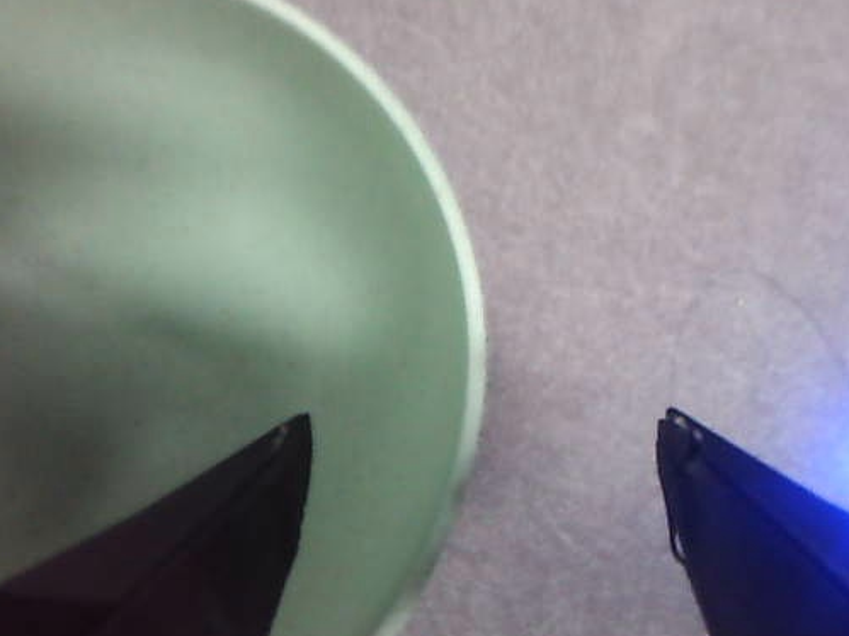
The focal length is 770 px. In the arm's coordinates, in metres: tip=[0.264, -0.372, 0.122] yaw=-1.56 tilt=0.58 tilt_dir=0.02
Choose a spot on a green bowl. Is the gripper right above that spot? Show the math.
Green bowl: at (113, 169)
Spot straight below the gripper: (487, 439)
Gap right in the picture ≈ -0.099 m
Gap up in the picture ≈ 0.073 m
Picture right, in the arm's axes = (cos(yaw), sin(yaw)) = (cos(-1.56), sin(-1.56)) = (0.011, -1.000)
Picture up, in the arm's axes = (-sin(yaw), cos(yaw)) = (1.000, 0.011)
Move = gap right × picture right + gap up × picture up = -0.099 × (0.011, -1.000) + 0.073 × (1.000, 0.011) = (0.072, 0.100) m
Target = tip + move = (0.264, -0.372) + (0.072, 0.100) = (0.336, -0.272) m
Distance to move = √(0.072² + 0.100²) = 0.123 m
Lined up (within 0.02 m)? 0.123 ≥ 0.02, so no
